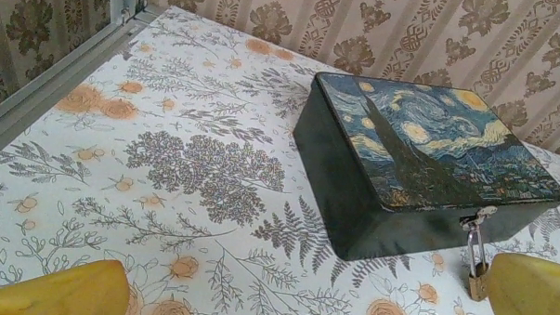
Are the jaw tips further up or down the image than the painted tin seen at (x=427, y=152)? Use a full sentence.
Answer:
The jaw tips are further down in the image.
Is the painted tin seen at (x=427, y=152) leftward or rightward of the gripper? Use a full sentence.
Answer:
Relative to the end effector, the painted tin seen at (x=427, y=152) falls on the right.
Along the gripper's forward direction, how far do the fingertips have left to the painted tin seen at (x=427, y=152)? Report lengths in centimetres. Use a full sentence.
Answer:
The gripper's remaining advance to be level with the painted tin seen at (x=427, y=152) is 23.9 cm.
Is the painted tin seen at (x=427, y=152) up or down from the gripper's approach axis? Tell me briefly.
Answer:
Go down.
